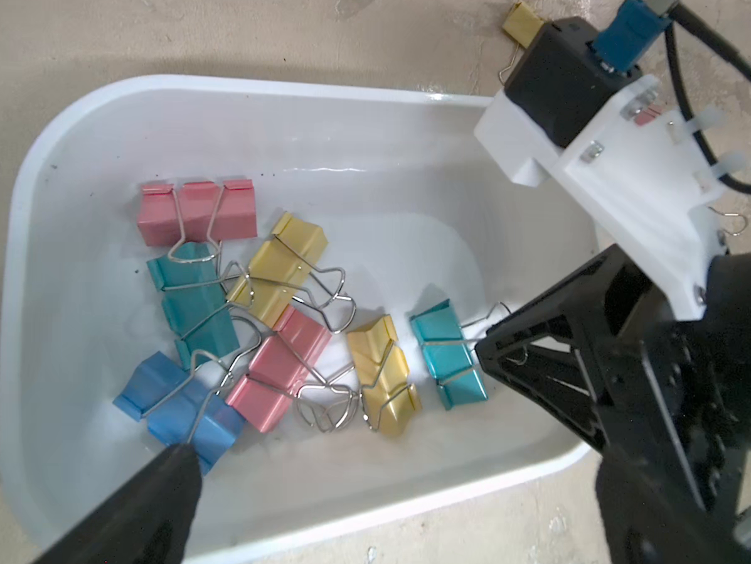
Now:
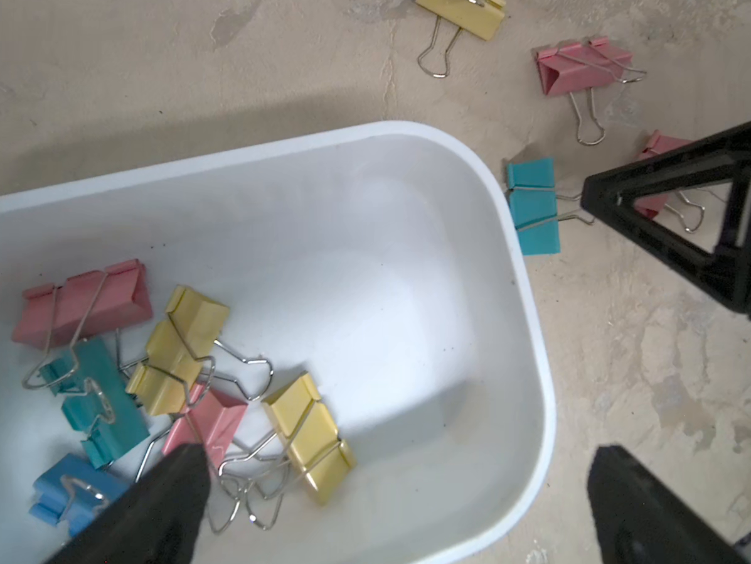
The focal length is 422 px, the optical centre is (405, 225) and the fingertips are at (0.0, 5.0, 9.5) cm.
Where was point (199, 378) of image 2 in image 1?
[291, 302]
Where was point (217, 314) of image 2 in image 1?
[320, 244]
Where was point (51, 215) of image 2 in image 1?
[212, 107]
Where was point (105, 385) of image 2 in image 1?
[209, 289]
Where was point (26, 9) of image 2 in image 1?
out of view
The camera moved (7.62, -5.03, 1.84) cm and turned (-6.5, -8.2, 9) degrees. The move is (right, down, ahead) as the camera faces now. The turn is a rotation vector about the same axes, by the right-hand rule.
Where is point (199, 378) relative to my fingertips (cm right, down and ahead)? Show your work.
Match in image 1: (291, 302)
Lens distortion: small
Without the rotation = (291, 302) rotated by (6.5, 8.2, -9) degrees = (364, 264)
Shift in x = 364 − 199 = 165 px
Pixels from centre = 364 − 405 = -41 px
Depth = (focal length × move right − pixels from centre × move ahead) ÷ shift = (422 × 7.62 − (-41) × 1.84) ÷ 165 = (3215.64 − (-75.44)) ÷ 165 = 3291.08 ÷ 165 = 19.9 cm
Right of the camera ≈ -9.7 cm
Down from the camera ≈ 6.8 cm
Offset = (right, down, depth) − fingertips = (-9.7, 6.8, 19.9) − (0.0, 5.0, 9.5) = (-9.7, 1.8, 10.4) cm
Would closing now pinch that exact spot? no
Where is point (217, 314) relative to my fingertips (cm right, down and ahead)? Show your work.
Match in image 1: (320, 244)
Lens distortion: small
Without the rotation = (320, 244) rotated by (6.5, 8.2, -9) degrees = (382, 204)
Shift in x = 382 − 217 = 165 px
Pixels from centre = 382 − 405 = -23 px
Depth = (focal length × move right − pixels from centre × move ahead) ÷ shift = (422 × 7.62 − (-23) × 1.84) ÷ 165 = (3215.64 − (-42.32)) ÷ 165 = 3257.96 ÷ 165 = 19.7 cm
Right of the camera ≈ -8.8 cm
Down from the camera ≈ 3.9 cm
Offset = (right, down, depth) − fingertips = (-8.8, 3.9, 19.7) − (0.0, 5.0, 9.5) = (-8.8, -1.1, 10.2) cm
Would closing now pinch that exact spot? no
